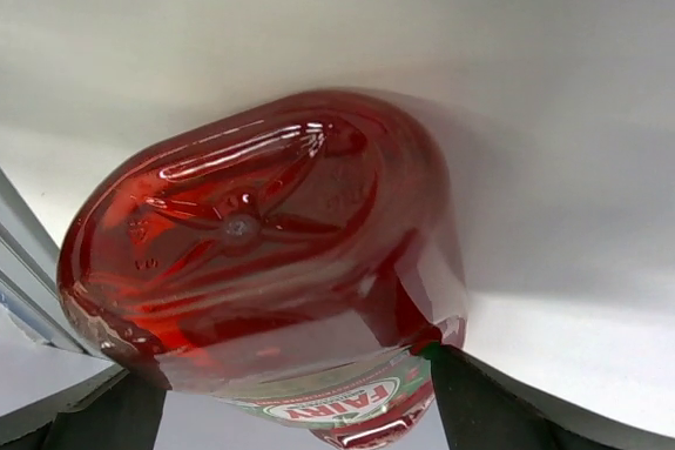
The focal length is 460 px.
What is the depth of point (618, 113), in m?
0.092
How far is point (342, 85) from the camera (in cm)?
10.1
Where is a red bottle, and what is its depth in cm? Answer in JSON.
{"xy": [264, 263], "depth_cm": 10.0}
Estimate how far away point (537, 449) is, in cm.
8.1
